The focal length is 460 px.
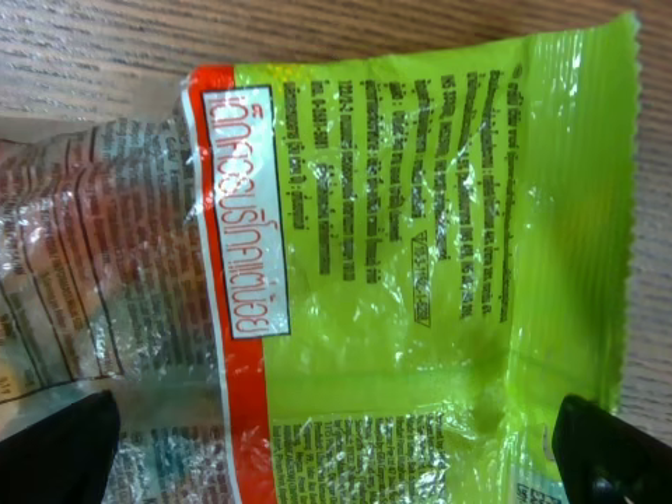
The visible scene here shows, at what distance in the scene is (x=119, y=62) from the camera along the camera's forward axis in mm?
96

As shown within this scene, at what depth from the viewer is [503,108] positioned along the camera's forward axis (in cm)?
8.9

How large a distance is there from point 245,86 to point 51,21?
0.158 feet

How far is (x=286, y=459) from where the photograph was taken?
10.3cm

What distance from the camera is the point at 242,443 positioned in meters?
0.10

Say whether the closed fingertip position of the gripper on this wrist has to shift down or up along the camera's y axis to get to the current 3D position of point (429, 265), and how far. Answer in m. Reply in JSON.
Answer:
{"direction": "up", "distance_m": 0.032}

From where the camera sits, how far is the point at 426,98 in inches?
3.38

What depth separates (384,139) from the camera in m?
0.09

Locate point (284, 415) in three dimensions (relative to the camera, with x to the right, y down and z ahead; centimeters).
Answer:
(-1.1, 3.6, 10.0)

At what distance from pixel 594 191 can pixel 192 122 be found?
0.271 ft

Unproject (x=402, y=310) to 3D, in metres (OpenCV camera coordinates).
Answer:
(0.014, 0.012, 0.096)

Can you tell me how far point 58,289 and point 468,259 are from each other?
85 millimetres

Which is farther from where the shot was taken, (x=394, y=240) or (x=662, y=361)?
(x=662, y=361)

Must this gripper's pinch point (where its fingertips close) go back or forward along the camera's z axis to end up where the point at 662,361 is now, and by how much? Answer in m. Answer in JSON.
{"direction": "forward", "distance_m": 0.020}

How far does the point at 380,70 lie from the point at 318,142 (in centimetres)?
1.8

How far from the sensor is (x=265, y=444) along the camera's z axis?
10.2 centimetres

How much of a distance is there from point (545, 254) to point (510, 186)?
1.8 centimetres

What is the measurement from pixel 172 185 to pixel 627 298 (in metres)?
0.11

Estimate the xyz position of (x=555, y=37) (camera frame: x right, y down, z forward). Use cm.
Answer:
(4.3, -4.2, 8.8)

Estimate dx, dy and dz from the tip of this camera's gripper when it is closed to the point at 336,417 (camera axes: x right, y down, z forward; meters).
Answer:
(0.000, 0.002, 0.006)

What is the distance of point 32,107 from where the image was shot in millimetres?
98

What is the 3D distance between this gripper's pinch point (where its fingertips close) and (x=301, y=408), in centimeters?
0.9

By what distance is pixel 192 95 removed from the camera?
0.08m

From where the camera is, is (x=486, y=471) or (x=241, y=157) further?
(x=486, y=471)
